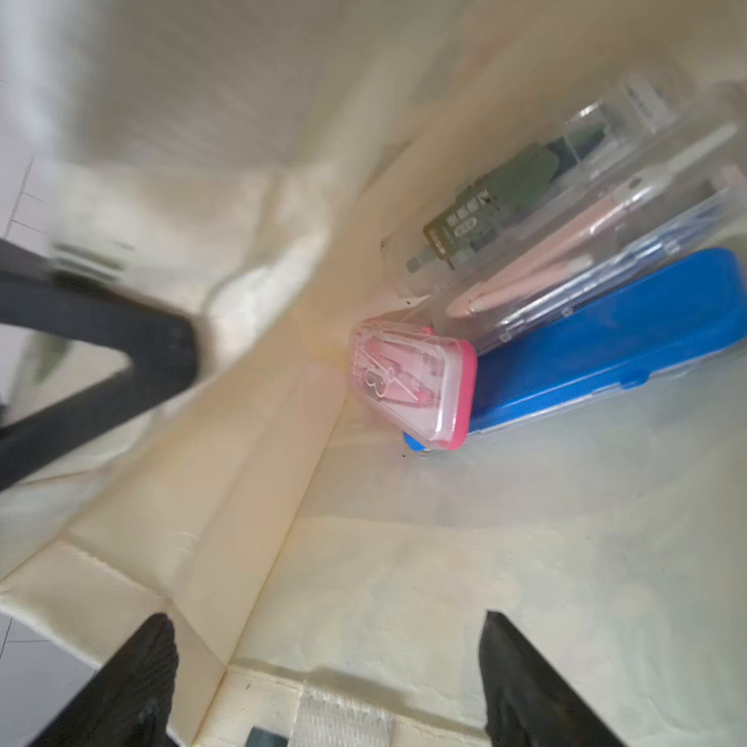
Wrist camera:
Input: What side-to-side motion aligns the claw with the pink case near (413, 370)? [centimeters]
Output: 4.7 cm to the right.
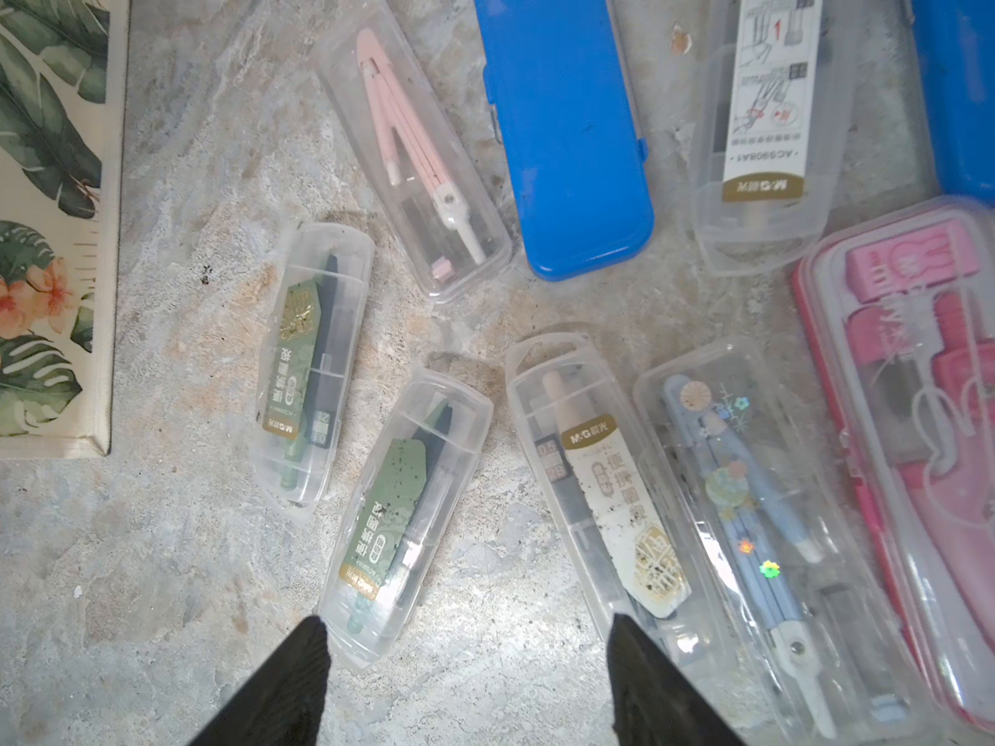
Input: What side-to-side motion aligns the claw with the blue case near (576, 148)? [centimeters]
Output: 4.6 cm to the right.
